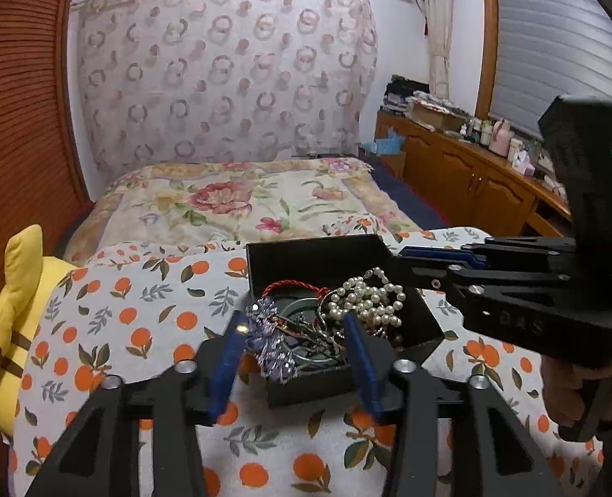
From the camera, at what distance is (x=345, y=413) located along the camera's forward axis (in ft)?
0.547

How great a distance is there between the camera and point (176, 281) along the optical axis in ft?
0.845

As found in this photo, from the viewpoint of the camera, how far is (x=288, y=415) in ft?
0.536

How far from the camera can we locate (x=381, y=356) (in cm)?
8.2

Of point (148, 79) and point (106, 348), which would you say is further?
point (148, 79)

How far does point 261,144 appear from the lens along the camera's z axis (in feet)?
6.335

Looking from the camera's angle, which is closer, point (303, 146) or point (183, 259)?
point (183, 259)

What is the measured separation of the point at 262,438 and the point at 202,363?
0.392ft

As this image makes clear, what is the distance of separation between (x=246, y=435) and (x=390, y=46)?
98.11 inches

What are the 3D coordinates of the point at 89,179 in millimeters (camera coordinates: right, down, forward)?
(-1760, -576, 1532)

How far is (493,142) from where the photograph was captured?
1.264 m

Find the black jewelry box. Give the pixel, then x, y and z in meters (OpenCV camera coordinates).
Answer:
(340, 381), at (0.023, 0.087, 0.155)

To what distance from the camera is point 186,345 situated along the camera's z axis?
0.200 meters

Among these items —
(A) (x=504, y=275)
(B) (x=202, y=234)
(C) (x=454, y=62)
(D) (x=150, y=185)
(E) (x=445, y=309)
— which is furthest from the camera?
(C) (x=454, y=62)

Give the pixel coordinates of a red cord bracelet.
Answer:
(291, 286)

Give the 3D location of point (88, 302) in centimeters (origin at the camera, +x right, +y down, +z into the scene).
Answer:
(-24.3, 6.0, 21.3)

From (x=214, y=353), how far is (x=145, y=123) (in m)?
2.068

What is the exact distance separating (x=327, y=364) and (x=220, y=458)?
112 mm

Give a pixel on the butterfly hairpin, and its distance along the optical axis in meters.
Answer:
[268, 339], 0.145 meters

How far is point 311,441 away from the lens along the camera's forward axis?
148 mm
